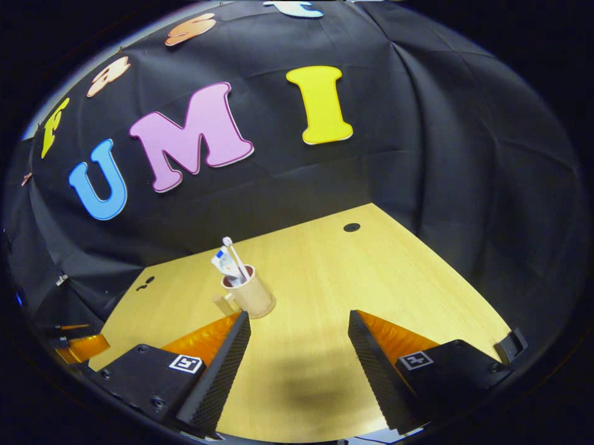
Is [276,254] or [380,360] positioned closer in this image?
[380,360]

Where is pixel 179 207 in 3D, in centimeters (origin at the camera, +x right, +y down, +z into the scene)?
(-40.7, -6.0, 60.2)

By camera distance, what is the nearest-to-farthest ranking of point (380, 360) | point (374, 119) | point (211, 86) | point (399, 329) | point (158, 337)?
point (380, 360), point (399, 329), point (158, 337), point (211, 86), point (374, 119)

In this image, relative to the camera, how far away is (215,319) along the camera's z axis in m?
0.376

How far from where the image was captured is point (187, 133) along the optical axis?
1.552 feet

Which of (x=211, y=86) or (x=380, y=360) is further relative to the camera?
(x=211, y=86)

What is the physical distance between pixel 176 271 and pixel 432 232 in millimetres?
978

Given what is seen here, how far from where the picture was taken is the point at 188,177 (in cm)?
54.8

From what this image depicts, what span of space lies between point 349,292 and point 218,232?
532mm

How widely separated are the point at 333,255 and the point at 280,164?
34.7 cm

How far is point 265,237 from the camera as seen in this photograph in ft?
2.342

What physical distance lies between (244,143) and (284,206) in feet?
0.907

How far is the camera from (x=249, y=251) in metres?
0.651

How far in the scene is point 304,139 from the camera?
1.828ft

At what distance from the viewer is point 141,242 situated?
2.132 feet

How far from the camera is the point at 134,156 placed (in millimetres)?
452

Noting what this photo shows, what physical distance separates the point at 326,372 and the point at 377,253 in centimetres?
33.2

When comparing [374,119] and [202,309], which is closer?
[202,309]

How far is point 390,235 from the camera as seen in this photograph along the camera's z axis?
51.2 centimetres

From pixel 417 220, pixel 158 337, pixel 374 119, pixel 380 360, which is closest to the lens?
pixel 380 360

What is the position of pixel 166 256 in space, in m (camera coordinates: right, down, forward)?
(-0.567, 0.162, 0.719)

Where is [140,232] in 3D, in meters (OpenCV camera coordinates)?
(-0.626, 0.041, 0.619)

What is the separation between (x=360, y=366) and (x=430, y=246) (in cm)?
60.4
